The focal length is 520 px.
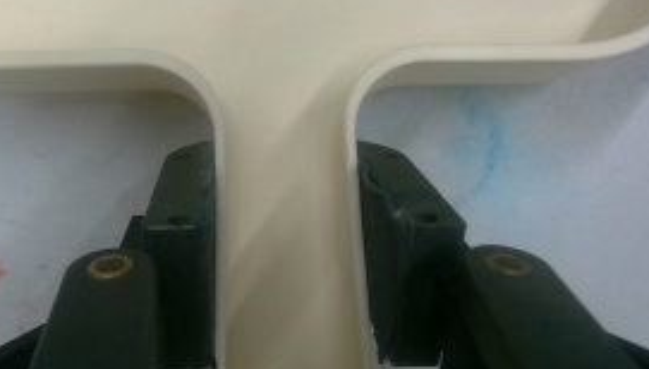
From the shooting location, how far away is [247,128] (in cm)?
10.7

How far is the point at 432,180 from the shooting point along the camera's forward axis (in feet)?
0.406

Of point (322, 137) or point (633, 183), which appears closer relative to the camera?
point (322, 137)

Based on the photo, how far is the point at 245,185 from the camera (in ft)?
0.341

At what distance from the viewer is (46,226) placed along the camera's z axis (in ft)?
0.361

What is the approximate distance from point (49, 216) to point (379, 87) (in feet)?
0.255

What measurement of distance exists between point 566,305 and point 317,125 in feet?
0.191

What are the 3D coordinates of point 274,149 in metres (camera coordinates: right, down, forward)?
(-0.011, -0.007, 0.106)

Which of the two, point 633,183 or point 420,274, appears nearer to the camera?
point 420,274

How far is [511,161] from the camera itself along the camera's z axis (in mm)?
127

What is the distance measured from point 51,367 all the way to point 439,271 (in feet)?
0.173

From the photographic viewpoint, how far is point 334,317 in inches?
3.94

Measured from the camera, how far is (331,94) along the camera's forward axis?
0.111 meters

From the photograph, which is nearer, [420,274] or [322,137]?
[420,274]

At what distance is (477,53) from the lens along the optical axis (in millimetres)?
97

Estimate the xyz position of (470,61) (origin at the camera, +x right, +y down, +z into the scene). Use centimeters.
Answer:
(2.5, -2.1, 9.7)

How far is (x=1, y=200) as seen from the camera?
0.109 metres

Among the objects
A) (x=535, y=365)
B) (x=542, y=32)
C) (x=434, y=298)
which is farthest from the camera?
(x=542, y=32)

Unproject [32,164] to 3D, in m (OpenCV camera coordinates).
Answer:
(-0.067, -0.005, 0.111)

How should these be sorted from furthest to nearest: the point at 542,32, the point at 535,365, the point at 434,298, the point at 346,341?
the point at 542,32, the point at 346,341, the point at 434,298, the point at 535,365

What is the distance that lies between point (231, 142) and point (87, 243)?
0.041 m

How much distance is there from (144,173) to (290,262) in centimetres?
4.1

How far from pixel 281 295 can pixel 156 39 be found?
0.195 feet
